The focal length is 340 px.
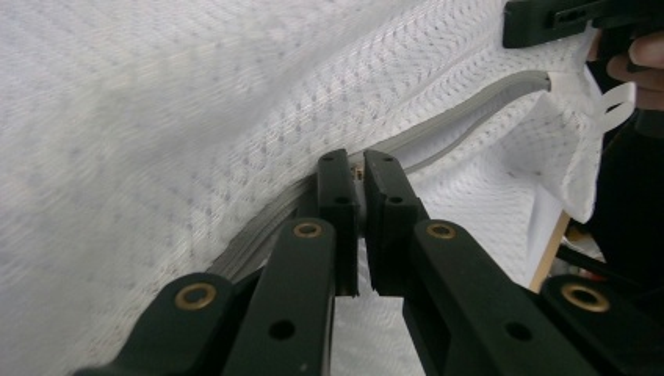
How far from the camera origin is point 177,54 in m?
0.111

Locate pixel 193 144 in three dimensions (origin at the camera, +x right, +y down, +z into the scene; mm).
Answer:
(-45, -14, 109)

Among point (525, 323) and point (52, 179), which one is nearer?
point (525, 323)

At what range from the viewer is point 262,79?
122mm

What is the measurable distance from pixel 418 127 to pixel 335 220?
0.087 m

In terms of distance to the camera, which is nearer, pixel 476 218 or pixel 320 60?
pixel 320 60

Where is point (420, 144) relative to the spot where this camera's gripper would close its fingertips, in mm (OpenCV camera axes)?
(30, -22, 43)

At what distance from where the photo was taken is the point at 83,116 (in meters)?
0.095

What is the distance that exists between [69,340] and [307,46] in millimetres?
120

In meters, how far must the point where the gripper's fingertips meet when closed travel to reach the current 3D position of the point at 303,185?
0.021

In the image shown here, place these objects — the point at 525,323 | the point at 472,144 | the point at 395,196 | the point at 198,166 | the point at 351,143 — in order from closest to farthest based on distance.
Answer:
the point at 525,323
the point at 395,196
the point at 198,166
the point at 351,143
the point at 472,144

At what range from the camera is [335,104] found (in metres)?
0.138

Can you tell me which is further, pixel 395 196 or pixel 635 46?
pixel 635 46

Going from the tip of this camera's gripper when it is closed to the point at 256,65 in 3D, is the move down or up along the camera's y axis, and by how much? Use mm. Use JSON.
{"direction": "up", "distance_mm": 46}

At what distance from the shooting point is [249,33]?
123 mm

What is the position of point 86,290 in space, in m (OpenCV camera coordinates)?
(-0.064, 0.027, 0.089)

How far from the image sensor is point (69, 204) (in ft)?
0.291

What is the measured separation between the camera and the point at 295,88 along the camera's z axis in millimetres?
130

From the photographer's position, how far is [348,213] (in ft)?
0.282

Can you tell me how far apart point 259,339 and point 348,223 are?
42mm

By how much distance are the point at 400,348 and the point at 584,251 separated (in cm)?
188.5

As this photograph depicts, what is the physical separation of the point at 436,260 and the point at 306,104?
3.38 inches

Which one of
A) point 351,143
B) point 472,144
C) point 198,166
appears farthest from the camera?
point 472,144

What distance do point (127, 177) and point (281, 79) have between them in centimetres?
6.2

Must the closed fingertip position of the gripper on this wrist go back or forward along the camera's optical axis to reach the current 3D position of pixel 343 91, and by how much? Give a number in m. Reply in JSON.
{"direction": "forward", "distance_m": 0.029}

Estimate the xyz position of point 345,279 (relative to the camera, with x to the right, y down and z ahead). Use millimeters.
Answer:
(3, 24, 89)

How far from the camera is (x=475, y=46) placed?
182mm
